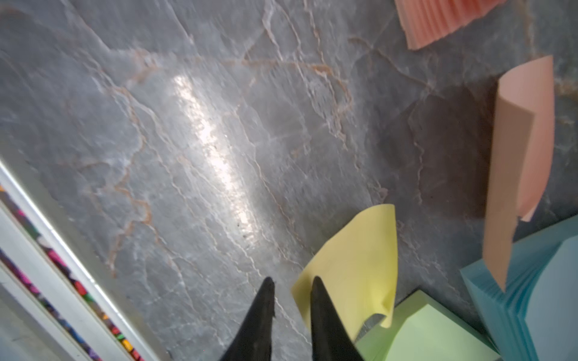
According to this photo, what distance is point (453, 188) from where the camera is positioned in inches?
4.44

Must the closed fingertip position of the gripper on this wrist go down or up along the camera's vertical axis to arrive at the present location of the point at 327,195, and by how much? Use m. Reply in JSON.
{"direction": "up", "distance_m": 0.040}

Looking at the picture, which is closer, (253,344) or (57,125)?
(253,344)

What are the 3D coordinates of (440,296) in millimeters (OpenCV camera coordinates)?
(101, 76, 137)

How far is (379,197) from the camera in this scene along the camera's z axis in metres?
0.114

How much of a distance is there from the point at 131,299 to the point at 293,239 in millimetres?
115

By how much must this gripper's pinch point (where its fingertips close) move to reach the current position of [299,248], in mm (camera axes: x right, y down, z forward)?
(5, -9, 28)

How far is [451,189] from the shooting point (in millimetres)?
113

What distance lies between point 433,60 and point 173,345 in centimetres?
23.0

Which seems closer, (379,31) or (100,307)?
(379,31)

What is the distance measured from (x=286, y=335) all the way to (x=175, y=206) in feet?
0.375

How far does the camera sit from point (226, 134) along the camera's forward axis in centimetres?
10.2

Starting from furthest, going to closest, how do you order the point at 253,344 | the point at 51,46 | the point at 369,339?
the point at 369,339 → the point at 51,46 → the point at 253,344

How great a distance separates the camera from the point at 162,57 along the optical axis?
9.1 cm

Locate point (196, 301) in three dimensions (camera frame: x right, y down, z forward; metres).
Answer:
(-0.063, 0.078, 0.135)

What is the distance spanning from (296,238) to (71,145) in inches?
4.97

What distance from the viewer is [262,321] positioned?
0.225 feet

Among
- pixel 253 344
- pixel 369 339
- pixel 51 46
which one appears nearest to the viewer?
pixel 253 344

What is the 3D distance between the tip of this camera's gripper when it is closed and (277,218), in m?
0.036

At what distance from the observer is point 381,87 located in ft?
0.317

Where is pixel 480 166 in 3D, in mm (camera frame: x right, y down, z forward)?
(103, -4, 109)

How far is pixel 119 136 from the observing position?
10.1 centimetres

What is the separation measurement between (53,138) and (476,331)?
0.280 metres

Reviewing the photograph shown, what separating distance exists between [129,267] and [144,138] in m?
0.079

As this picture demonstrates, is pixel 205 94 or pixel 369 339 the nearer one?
pixel 205 94

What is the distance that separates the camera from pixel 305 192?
0.367 ft

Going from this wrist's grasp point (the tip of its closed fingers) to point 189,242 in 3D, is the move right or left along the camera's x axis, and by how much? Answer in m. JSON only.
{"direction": "left", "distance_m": 0.061}
